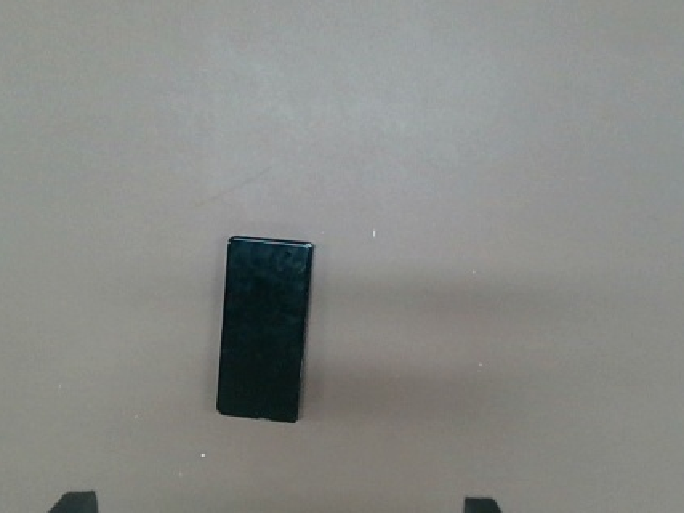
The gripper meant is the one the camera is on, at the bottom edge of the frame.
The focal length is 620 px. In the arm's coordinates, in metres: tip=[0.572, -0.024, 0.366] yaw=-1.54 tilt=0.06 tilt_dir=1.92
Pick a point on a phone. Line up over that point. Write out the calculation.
Phone: at (265, 327)
Going straight down, the gripper lands at: (334, 296)
Error right in the picture ≈ -0.060 m
Error up in the picture ≈ -0.026 m
Picture right, in the arm's axes = (cos(yaw), sin(yaw)) = (cos(-1.54), sin(-1.54)) = (0.031, -1.000)
Picture up, in the arm's axes = (-sin(yaw), cos(yaw)) = (1.000, 0.031)
Move = error right · picture right + error up · picture up = -0.060 · (0.031, -1.000) + (-0.026) · (1.000, 0.031) = (-0.028, 0.059) m
Goal = tip + move = (0.572, -0.024) + (-0.028, 0.059) = (0.544, 0.035) m
Length of the move = √((-0.028)² + 0.059²) = 0.065 m
Already lined up (within 0.02 m)? 0.065 ≥ 0.02, so no
